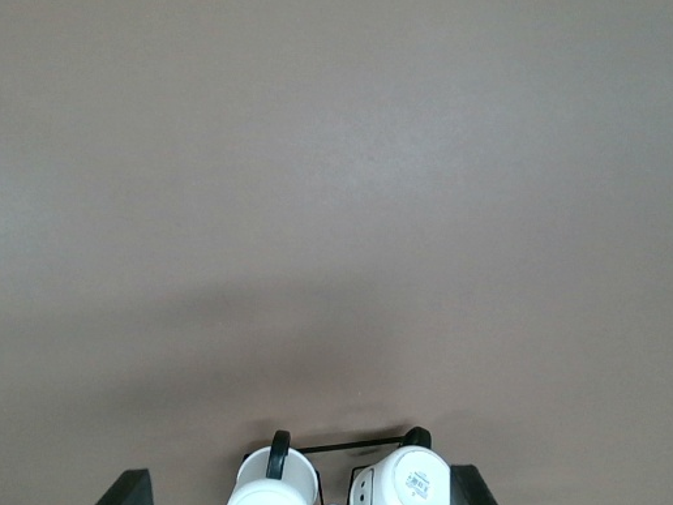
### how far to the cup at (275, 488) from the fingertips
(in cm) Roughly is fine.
approx. 36 centimeters

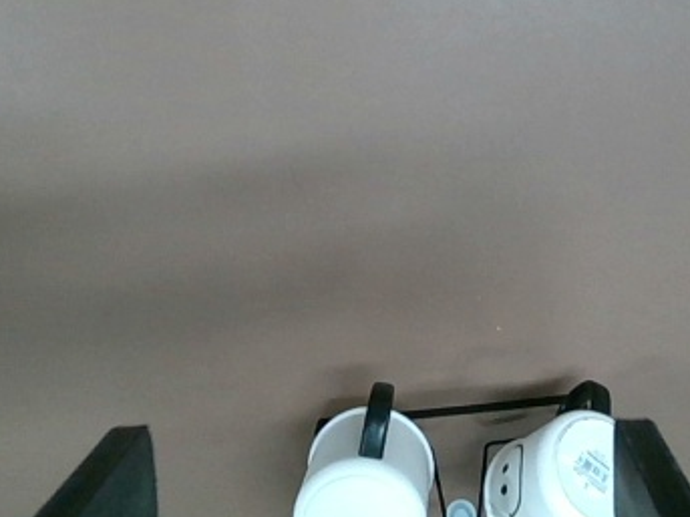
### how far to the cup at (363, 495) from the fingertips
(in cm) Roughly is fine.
approx. 37 centimeters

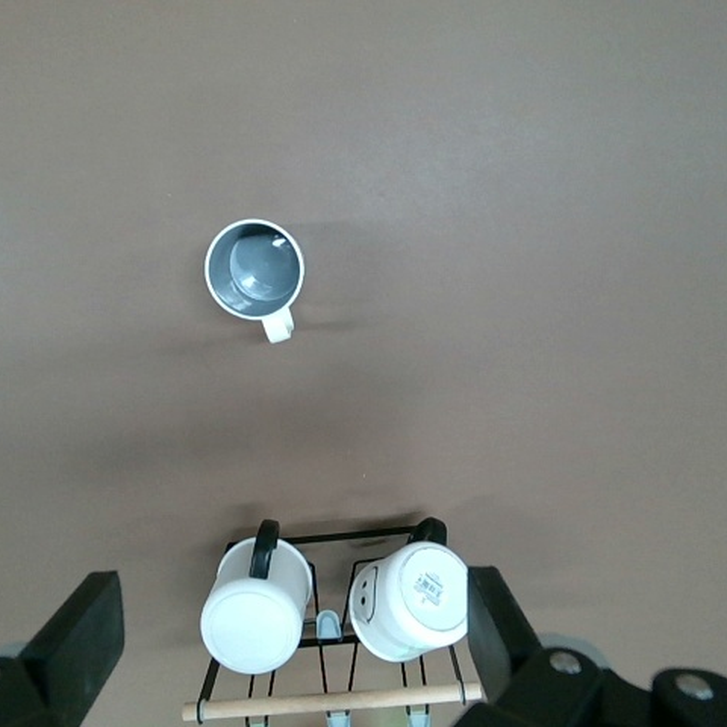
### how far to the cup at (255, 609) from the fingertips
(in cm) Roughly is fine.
approx. 36 centimeters

